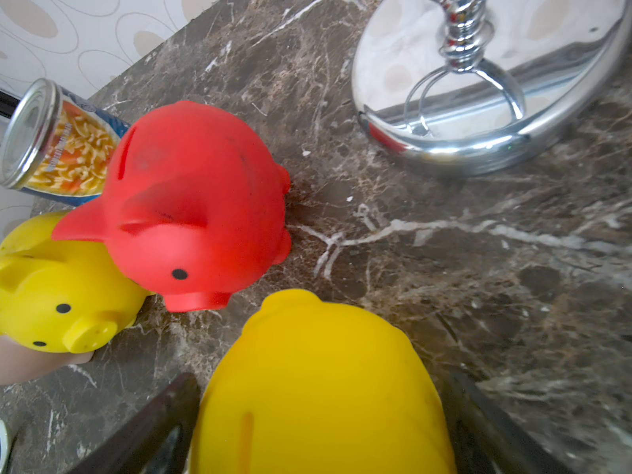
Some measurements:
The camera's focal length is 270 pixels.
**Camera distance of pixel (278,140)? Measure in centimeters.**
23cm.

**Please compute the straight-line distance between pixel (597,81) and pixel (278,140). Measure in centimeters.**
20cm.

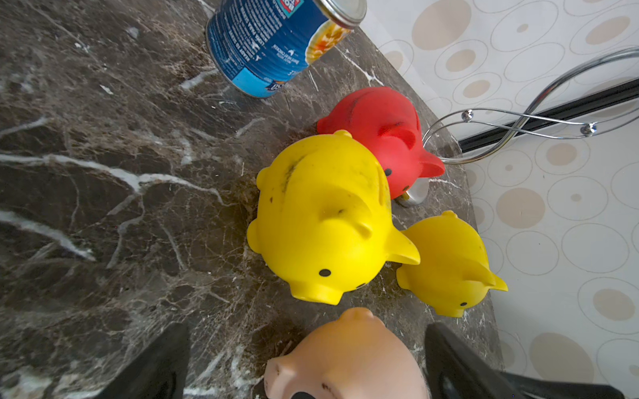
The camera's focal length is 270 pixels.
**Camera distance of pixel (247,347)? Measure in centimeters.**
20cm.

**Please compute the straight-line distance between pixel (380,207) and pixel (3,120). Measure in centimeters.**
21cm.

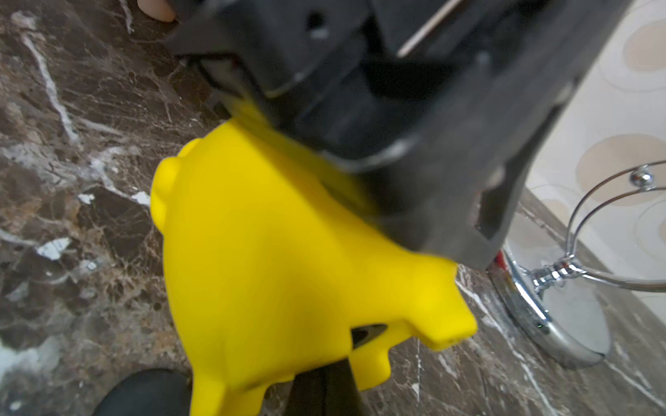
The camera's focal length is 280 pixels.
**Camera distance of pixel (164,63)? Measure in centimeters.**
20cm.

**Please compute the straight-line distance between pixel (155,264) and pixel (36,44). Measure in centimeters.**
15cm.

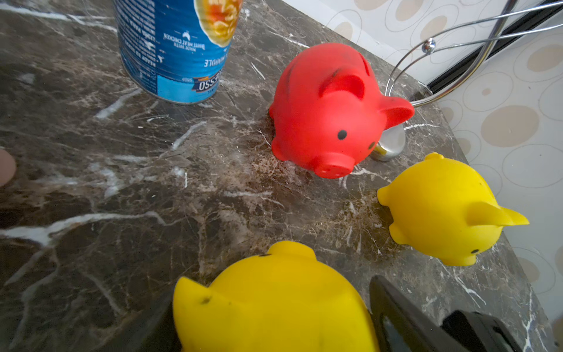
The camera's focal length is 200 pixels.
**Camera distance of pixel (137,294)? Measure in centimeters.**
12cm.

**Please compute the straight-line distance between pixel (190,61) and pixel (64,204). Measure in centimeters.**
12cm.

